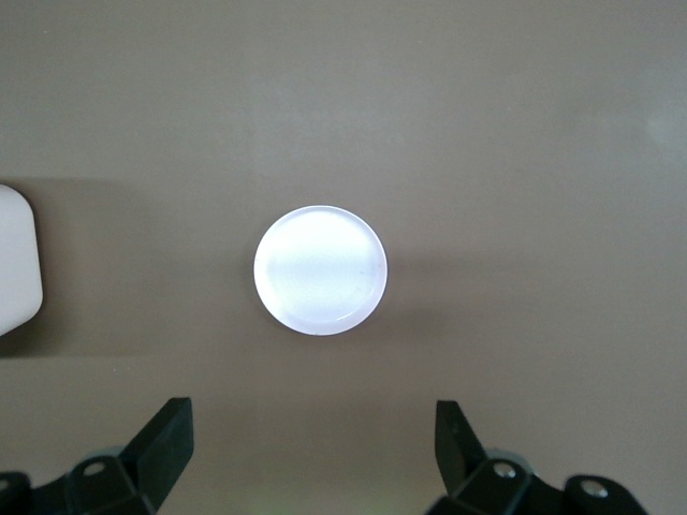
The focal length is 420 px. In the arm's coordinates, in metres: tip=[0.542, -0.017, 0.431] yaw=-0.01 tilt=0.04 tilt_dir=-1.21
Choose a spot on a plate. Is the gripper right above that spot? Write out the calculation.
Plate: at (320, 258)
Going straight down, the gripper lands at: (331, 256)
Error right in the image ~ -0.017 m
Error up in the image ~ -0.002 m
Image right, in the arm's axes = (cos(yaw), sin(yaw)) = (cos(-0.01), sin(-0.01)) = (1.000, -0.010)
Image up, in the arm's axes = (-sin(yaw), cos(yaw)) = (0.010, 1.000)
Move = error right * image right + error up * image up = -0.017 * (1.000, -0.010) + (-0.002) * (0.010, 1.000) = (-0.017, -0.002) m
Target = tip + move = (0.542, -0.017) + (-0.017, -0.002) = (0.525, -0.019) m
Distance to move = sqrt((-0.017)**2 + (-0.002)**2) = 0.017 m
Lined up (within 0.02 m)? 0.017 < 0.02, so yes
